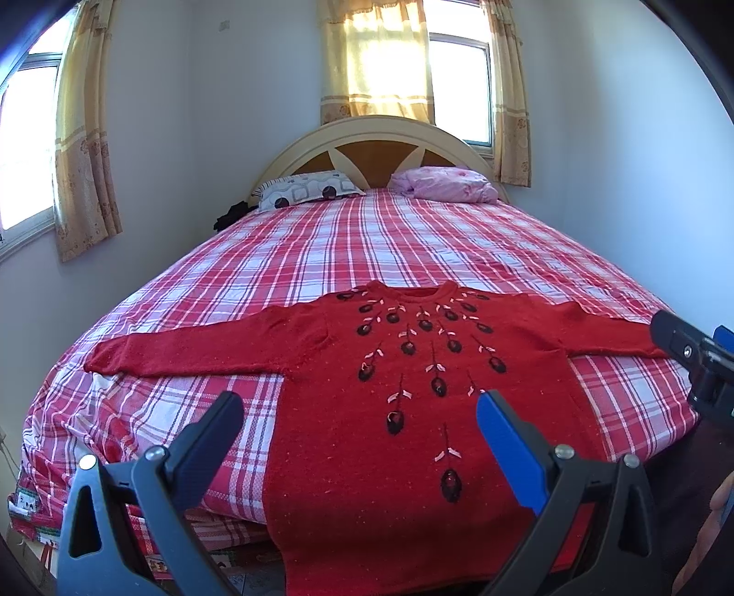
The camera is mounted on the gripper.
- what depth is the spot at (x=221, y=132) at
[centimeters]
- It's roughly 160.3 centimeters from the lens.
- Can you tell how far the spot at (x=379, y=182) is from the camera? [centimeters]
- About 179.1 centimeters from the camera.
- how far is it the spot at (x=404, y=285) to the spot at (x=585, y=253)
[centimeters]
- Roughly 75.1 centimeters.
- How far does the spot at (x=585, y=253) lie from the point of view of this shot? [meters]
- It's roughly 0.735 meters from the lens.
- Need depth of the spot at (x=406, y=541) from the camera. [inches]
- Somewhere near 7.0 inches.
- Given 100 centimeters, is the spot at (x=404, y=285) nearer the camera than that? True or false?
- True.
